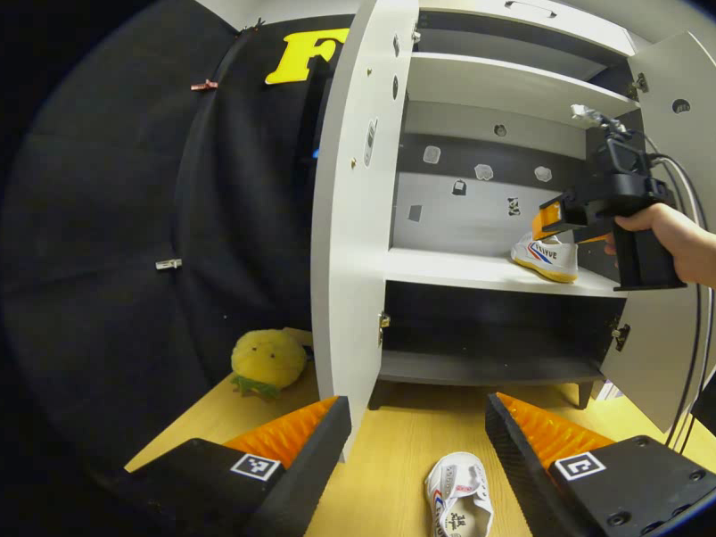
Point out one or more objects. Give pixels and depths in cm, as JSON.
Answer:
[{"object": "white two-door shoe cabinet", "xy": [360, 210], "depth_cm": 25.8}]

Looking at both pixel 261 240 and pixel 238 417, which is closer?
pixel 238 417

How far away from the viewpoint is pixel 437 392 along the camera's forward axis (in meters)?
0.54

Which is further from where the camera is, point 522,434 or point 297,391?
point 297,391

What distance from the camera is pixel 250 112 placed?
2.623ft

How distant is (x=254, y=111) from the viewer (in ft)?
2.63

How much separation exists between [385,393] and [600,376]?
0.43m

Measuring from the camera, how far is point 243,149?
81.8 centimetres

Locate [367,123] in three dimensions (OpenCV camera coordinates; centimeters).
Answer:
(0.3, -14.8, 22.8)

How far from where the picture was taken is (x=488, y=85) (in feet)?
1.44

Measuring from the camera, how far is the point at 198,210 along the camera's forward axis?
2.752ft

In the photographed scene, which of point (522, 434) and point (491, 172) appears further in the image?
point (491, 172)

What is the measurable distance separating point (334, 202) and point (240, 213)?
2.620 ft

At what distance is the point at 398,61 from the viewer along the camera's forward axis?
0.28 metres

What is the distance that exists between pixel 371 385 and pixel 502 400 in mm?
302

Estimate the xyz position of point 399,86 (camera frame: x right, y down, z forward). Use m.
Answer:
(0.041, -0.287, 0.318)

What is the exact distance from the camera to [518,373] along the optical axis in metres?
0.41

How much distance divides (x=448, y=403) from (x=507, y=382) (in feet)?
0.51
